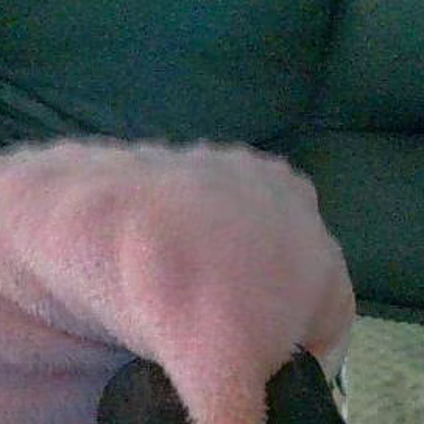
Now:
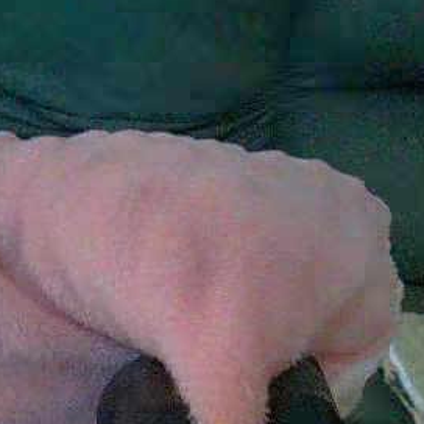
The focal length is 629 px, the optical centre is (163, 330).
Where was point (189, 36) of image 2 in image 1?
[225, 81]
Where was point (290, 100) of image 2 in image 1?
[316, 140]
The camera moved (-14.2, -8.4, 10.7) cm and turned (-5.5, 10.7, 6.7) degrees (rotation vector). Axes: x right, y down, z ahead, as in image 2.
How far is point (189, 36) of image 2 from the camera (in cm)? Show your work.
Same point in image 1: (225, 81)
Lens distortion: small
Corrected for the turn = (225, 81) rotated by (5.5, -10.7, -6.7) degrees = (73, 8)
Parallax in x = 73 - 189 = -116 px
Pixels from centre = 73 - 163 = -90 px
Depth = (focal length * move right - pixels from centre * move ahead) / parallax = (629 * (-14.2) - (-90) * 10.7) / (-116) = (-8931.8 - (-963)) / (-116) = -7968.8 / (-116) = 68.7 cm
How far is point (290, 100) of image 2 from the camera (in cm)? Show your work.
Same point in image 1: (316, 140)
Lens distortion: small
Corrected for the turn = (316, 140) rotated by (5.5, -10.7, -6.7) degrees = (172, 67)
Parallax in x = 172 - 290 = -118 px
Pixels from centre = 172 - 163 = 9 px
Depth = (focal length * move right - pixels from centre * move ahead) / parallax = (629 * (-14.2) - 9 * 10.7) / (-118) = (-8931.8 - 96.3) / (-118) = -9028.1 / (-118) = 76.5 cm
